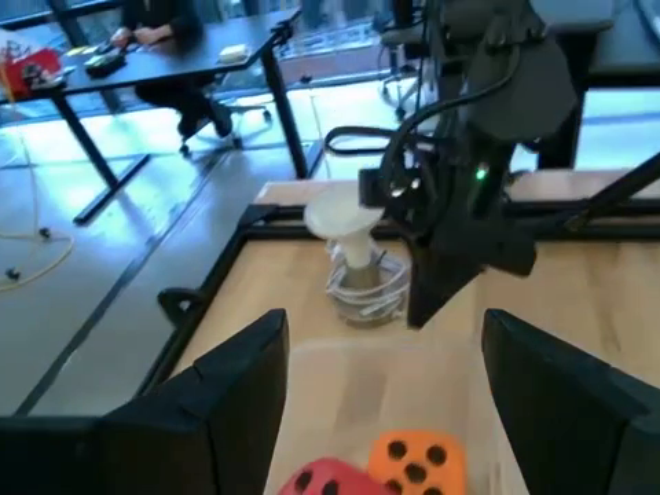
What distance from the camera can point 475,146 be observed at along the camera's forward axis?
0.332 metres

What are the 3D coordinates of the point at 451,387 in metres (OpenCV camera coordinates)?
(0.137, 0.157, 0.496)

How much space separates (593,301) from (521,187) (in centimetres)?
24.6

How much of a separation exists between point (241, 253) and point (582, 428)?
71.1 cm

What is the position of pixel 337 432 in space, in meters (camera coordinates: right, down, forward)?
(0.008, 0.201, 0.480)

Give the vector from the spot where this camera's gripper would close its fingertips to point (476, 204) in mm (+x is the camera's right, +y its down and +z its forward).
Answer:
(101, -54, 233)

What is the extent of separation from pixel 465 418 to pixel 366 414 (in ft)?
0.348

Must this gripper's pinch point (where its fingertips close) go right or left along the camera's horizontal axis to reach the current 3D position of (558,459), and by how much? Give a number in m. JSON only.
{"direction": "right", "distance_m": 0.026}

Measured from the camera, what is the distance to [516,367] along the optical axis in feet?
0.284

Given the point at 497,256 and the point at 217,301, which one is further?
the point at 217,301

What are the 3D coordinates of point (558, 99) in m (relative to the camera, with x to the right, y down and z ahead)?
(0.158, -0.102, 0.304)

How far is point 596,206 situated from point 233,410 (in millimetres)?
672

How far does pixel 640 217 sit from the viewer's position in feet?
2.064

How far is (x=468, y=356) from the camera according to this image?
1.711 feet

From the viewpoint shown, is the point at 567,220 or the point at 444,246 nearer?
the point at 444,246

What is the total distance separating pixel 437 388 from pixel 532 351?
447 millimetres

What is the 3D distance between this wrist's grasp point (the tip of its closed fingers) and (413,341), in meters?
0.464

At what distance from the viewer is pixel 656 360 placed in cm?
47.5

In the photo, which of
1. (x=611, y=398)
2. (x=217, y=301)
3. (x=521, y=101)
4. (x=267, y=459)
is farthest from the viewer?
(x=217, y=301)

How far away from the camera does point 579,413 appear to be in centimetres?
6.7

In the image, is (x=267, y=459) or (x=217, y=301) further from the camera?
(x=217, y=301)

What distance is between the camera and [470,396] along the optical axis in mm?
483

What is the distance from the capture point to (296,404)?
51.4 centimetres

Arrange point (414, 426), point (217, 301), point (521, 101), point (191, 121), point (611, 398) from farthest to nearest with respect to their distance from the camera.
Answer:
1. point (191, 121)
2. point (217, 301)
3. point (414, 426)
4. point (521, 101)
5. point (611, 398)

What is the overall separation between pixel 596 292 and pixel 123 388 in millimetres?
1560

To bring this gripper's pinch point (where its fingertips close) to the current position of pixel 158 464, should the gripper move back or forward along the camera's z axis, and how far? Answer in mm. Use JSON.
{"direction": "back", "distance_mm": 61}

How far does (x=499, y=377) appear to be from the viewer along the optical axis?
0.094 metres
